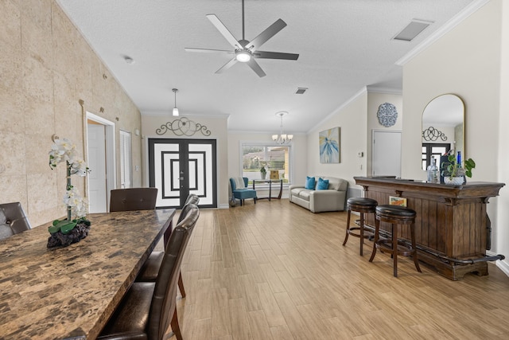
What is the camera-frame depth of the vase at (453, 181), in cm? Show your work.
Edge pixels: (443, 180), (464, 180)
Real size parallel to the image plane ≈ 21.9 cm
Size in the image = 464 − 443 = 21 px
Focal length ≈ 230 px
Distance = focal length × real size ÷ size in the image = 230 × 21.9 ÷ 21 = 239.9 cm
